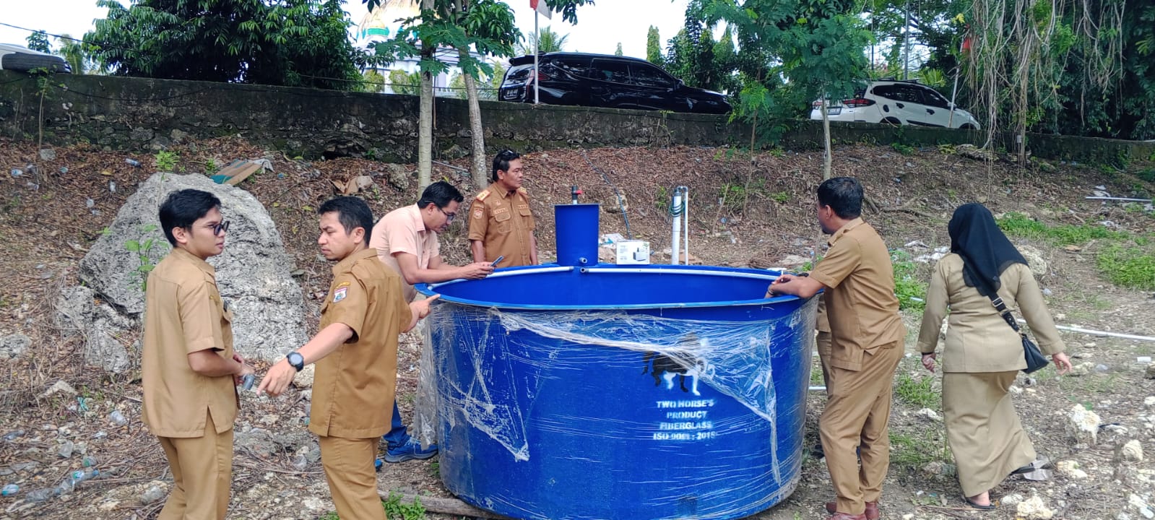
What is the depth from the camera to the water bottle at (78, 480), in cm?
374.6
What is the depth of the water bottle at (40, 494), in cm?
359.0
